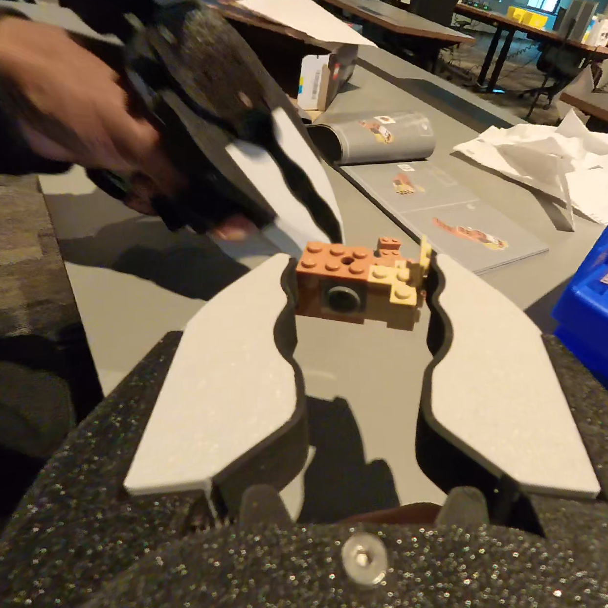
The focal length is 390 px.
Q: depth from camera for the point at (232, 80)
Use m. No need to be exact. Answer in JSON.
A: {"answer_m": 0.20}
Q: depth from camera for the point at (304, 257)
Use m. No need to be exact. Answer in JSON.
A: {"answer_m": 0.13}
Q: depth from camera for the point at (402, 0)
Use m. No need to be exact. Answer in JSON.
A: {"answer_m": 4.63}
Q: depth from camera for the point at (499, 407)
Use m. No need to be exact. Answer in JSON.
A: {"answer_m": 0.07}
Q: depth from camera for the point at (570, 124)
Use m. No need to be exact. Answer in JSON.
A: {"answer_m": 0.45}
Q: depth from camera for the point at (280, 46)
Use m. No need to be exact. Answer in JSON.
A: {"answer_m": 0.56}
